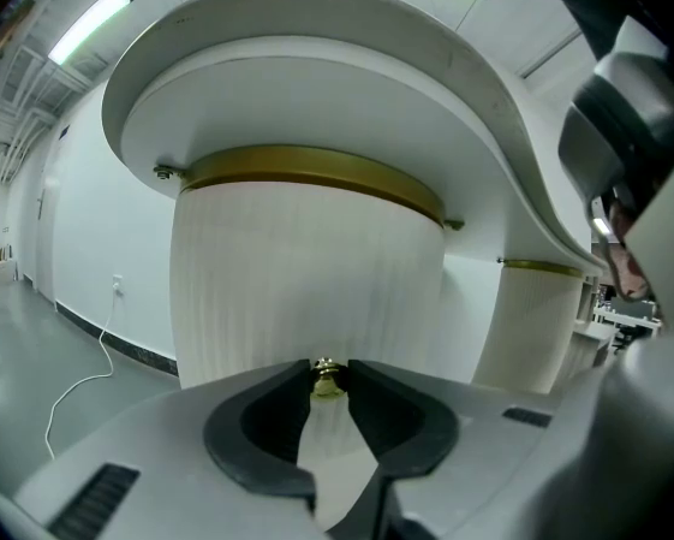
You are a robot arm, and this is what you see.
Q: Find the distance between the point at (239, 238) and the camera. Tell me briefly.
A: 0.104 metres or so.
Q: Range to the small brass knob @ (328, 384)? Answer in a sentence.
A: I'd say 0.097 metres.
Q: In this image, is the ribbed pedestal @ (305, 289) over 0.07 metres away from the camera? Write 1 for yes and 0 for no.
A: 1
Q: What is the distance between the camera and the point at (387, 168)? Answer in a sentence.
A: It's about 0.115 metres away.
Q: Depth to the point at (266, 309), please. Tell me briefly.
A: Close to 0.107 metres.
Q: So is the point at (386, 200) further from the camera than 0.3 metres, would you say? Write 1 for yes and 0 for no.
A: 0
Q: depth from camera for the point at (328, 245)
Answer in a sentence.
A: It's roughly 0.110 metres from the lens.
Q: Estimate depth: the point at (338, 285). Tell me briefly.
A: 0.112 metres from the camera.
